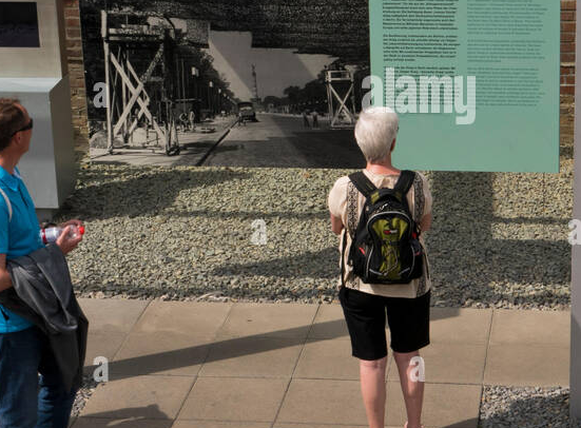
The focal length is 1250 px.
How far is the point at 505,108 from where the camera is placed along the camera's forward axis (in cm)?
636

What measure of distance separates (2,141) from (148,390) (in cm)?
209

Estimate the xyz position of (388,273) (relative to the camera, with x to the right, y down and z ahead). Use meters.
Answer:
(0.41, 0.25, 5.28)

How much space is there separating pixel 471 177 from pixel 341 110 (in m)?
2.27

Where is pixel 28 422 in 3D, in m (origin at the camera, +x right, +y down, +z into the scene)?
(-1.07, 0.86, 5.38)

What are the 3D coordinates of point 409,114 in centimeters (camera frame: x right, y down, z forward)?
(63, -53, 661)

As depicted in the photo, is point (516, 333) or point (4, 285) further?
point (516, 333)

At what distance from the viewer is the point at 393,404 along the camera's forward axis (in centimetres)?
635

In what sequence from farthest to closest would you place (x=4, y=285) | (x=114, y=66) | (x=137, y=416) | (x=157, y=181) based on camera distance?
(x=157, y=181)
(x=114, y=66)
(x=137, y=416)
(x=4, y=285)

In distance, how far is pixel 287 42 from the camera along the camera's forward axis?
23.9 feet

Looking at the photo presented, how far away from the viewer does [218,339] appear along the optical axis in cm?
719

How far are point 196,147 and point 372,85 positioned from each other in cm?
144

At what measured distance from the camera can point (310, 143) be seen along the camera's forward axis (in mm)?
7476

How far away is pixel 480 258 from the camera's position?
26.3 ft

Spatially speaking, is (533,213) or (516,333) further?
(533,213)

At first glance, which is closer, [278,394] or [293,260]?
[278,394]

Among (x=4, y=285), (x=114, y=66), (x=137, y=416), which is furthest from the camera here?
(x=114, y=66)

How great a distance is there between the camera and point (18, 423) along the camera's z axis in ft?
17.5

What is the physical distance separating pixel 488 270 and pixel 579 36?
8.41ft

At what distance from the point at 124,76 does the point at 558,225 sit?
307cm

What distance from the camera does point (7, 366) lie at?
17.2 feet

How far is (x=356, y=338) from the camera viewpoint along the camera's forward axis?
18.1 ft

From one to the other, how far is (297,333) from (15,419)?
2.21 m
